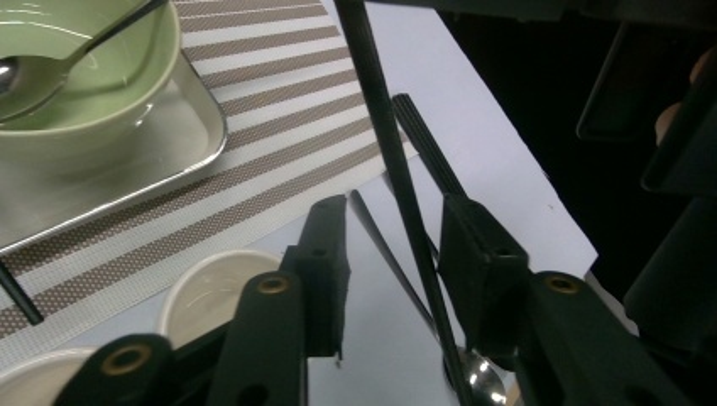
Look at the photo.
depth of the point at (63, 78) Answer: 6.8 inches
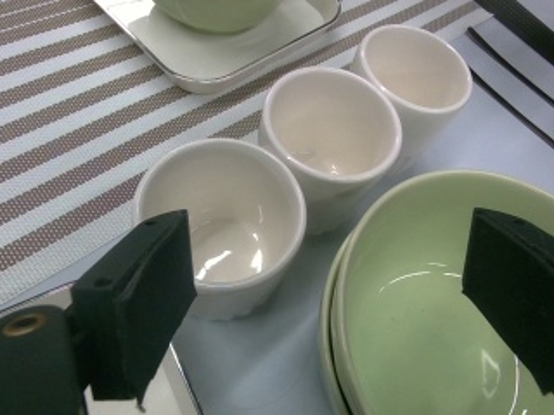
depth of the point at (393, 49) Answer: 8.4 inches
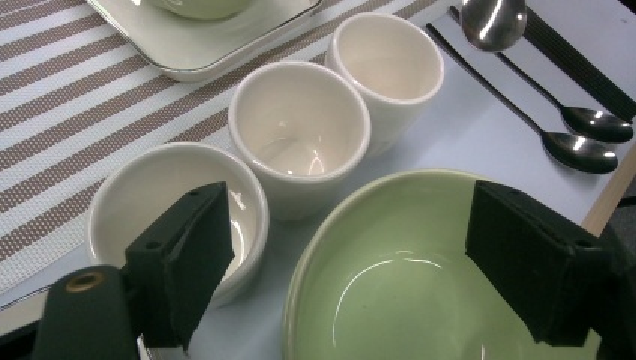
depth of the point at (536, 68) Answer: 11.7 inches
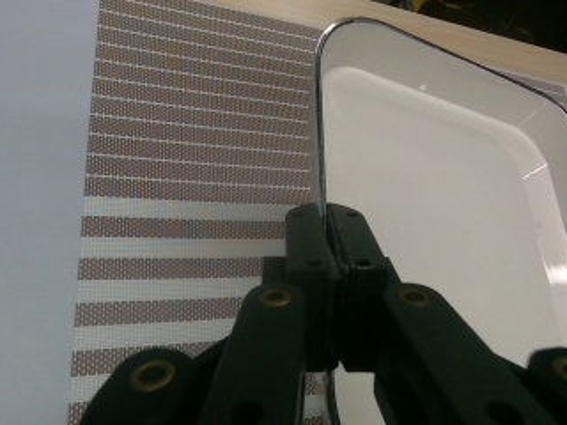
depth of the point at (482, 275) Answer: 8.6 inches
